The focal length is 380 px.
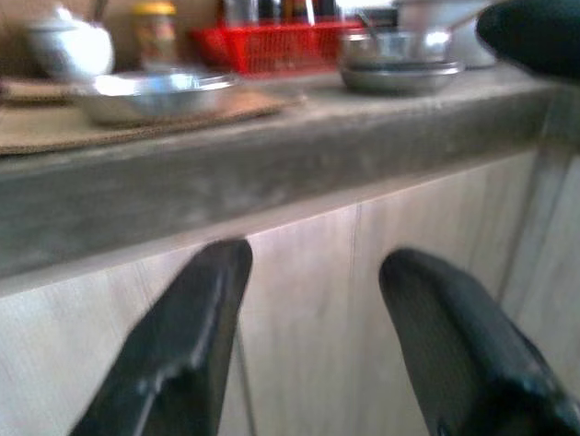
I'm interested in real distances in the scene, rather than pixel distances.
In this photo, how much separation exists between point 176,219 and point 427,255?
0.906 feet

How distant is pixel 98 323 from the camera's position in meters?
0.34

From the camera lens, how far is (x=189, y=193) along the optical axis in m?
0.33

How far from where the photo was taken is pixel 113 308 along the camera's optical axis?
339 mm

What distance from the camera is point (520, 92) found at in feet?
1.58

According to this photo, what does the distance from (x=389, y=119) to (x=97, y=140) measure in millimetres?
281

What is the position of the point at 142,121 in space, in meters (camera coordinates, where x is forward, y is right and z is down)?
(0.334, -0.131, -0.086)

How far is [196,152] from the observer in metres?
0.32

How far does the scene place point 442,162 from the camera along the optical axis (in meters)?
0.46

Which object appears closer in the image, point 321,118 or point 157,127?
point 157,127

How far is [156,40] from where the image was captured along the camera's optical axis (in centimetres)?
67.6

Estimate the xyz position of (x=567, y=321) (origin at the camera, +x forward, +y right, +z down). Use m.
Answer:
(0.603, 0.448, 0.167)

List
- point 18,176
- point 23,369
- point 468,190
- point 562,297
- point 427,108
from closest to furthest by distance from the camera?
point 18,176 < point 23,369 < point 427,108 < point 468,190 < point 562,297

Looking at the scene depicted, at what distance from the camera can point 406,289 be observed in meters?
0.09

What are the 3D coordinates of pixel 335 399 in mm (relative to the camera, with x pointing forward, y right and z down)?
(558, 68, 270)

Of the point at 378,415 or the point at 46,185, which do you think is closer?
the point at 46,185

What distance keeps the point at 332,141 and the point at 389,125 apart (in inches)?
2.82

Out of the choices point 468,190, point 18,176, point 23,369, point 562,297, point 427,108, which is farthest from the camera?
point 562,297

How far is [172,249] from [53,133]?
5.71 inches

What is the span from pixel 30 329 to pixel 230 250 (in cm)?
31.3

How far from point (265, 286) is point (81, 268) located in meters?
0.18

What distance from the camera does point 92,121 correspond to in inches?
14.30

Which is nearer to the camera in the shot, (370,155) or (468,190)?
(370,155)
